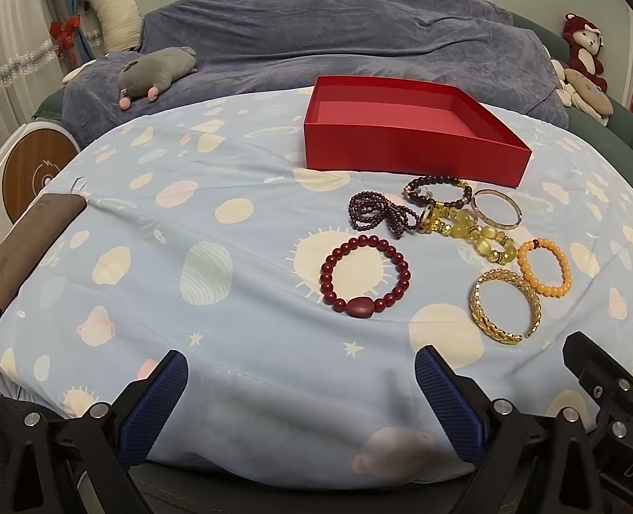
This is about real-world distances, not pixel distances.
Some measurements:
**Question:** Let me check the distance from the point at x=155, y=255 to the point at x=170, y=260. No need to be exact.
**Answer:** My estimate is 19 mm.

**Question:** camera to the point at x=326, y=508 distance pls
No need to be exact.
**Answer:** I'd estimate 96 mm.

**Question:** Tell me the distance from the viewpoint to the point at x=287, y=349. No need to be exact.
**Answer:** It's 151 mm away.

